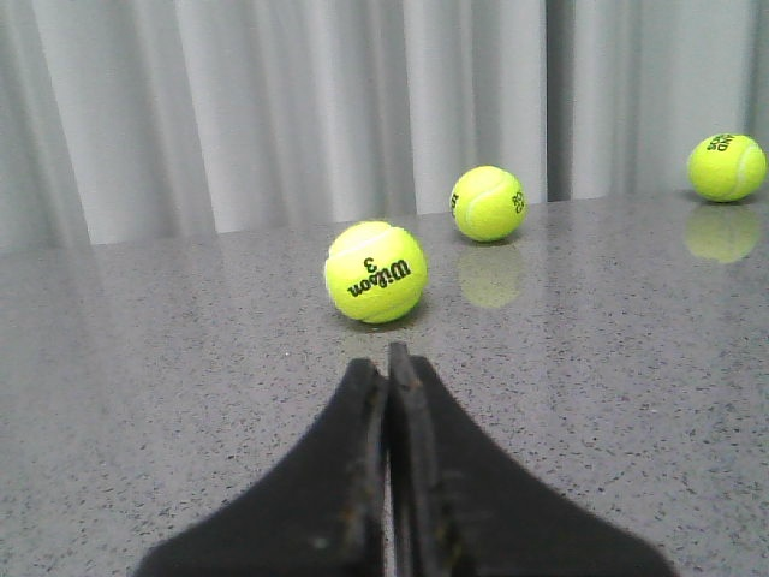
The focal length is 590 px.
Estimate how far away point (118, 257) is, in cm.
62.0
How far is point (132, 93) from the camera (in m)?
0.643
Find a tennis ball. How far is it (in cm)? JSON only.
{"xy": [375, 273], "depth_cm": 36.6}
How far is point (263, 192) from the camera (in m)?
0.679
